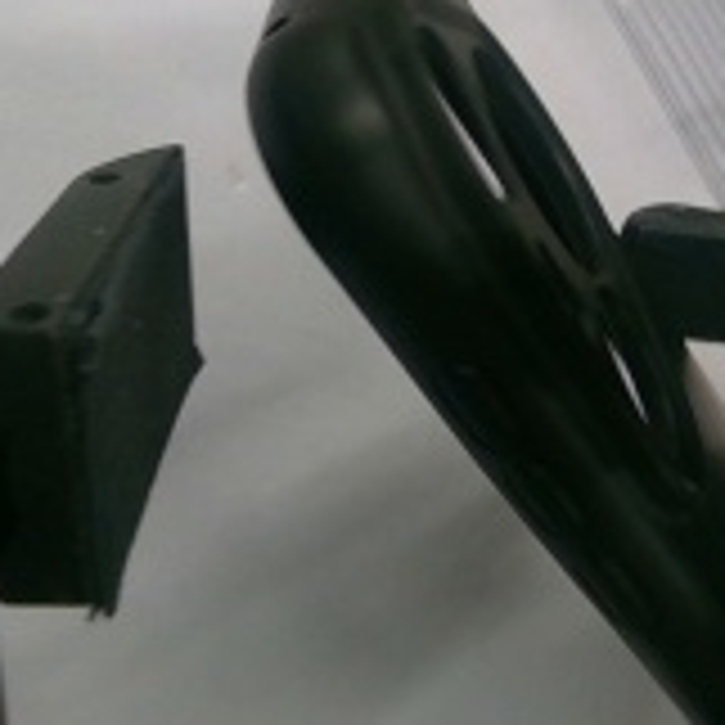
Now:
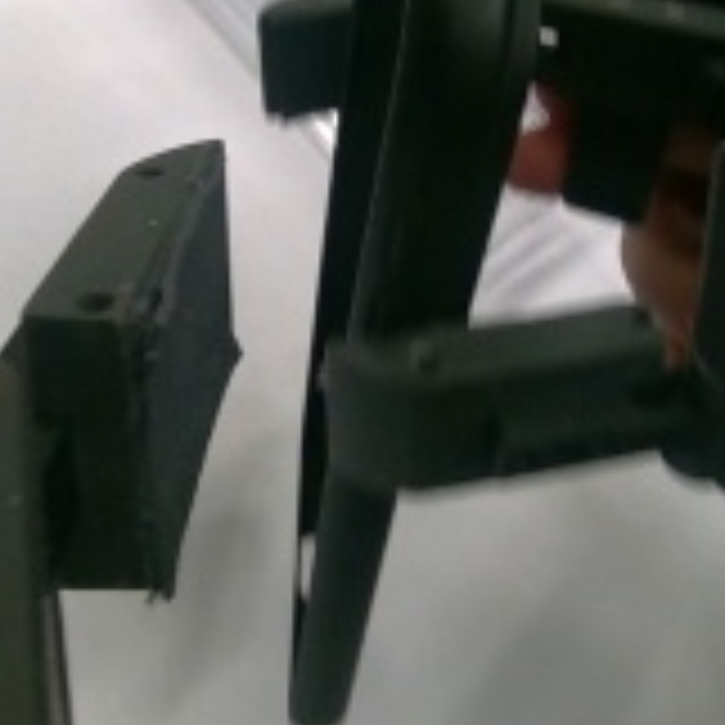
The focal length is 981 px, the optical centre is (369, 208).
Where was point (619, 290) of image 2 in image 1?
out of view
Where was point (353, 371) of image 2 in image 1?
moved
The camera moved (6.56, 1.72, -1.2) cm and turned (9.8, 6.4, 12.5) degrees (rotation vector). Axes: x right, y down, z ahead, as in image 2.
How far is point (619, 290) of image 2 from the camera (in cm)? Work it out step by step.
Same point in image 1: out of view, so can't triangulate
Depth ~ 39.9 cm
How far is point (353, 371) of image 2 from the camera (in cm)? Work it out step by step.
Same point in image 1: it moved, so can't triangulate
Depth ~ 11.3 cm
